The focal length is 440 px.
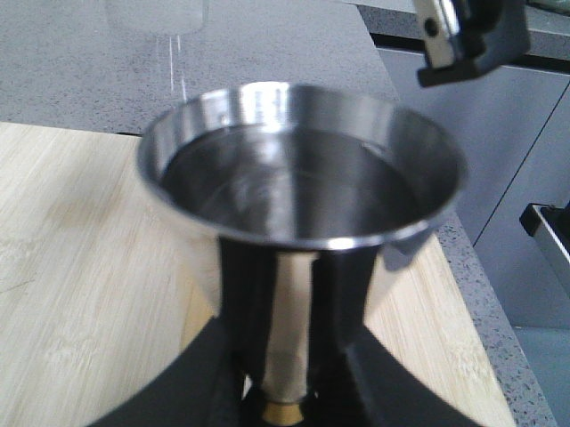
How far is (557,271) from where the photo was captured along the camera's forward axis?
17.51 inches

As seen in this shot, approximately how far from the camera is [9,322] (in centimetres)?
16.8

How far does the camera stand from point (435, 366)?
0.590 ft

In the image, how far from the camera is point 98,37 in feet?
1.396

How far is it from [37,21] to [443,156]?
0.479 m

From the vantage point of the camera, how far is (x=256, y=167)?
82 millimetres

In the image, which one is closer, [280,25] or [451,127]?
[280,25]

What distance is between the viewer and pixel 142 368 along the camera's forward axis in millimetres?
162

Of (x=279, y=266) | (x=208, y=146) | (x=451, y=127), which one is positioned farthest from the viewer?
(x=451, y=127)

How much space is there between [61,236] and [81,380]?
0.074 meters

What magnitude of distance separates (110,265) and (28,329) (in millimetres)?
40

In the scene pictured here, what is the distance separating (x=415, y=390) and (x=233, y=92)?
0.192ft

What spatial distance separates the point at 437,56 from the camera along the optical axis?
0.328 feet

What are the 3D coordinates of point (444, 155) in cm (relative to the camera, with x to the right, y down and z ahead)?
(2.6, -0.7, 7.2)

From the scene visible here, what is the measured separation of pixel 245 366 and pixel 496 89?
2.696 ft

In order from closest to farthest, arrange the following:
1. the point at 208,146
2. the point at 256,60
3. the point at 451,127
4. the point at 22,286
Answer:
1. the point at 208,146
2. the point at 22,286
3. the point at 256,60
4. the point at 451,127

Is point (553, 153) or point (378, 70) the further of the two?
point (553, 153)

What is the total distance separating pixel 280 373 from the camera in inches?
2.73

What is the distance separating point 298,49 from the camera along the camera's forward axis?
0.482 m

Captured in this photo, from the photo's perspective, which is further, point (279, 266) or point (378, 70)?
point (378, 70)

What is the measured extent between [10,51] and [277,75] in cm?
23.1

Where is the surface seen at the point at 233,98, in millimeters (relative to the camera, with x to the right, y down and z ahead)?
(-10, -18, 82)

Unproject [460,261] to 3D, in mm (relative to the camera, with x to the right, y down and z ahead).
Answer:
(102, 38, 258)
